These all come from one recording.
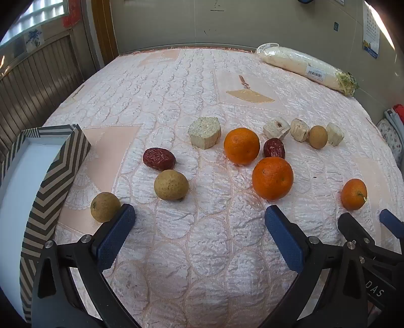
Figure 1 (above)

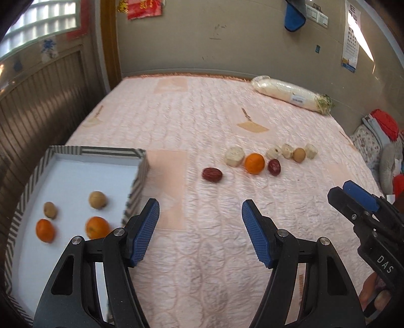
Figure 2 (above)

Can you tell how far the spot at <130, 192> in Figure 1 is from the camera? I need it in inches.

4.7 in

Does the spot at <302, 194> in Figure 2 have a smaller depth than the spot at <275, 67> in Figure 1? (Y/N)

Y

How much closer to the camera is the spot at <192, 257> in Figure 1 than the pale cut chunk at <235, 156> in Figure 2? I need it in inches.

5.6 in

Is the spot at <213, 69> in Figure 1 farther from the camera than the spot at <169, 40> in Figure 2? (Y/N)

N

